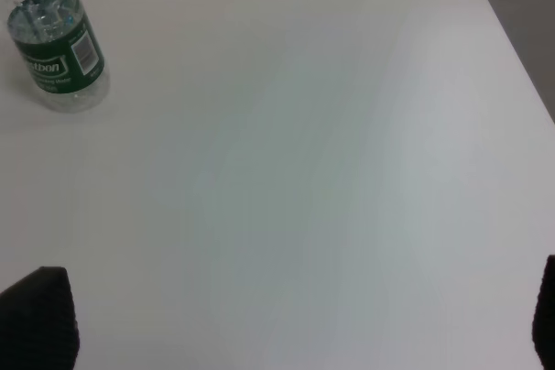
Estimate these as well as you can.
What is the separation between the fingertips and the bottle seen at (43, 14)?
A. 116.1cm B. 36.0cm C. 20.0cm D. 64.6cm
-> B
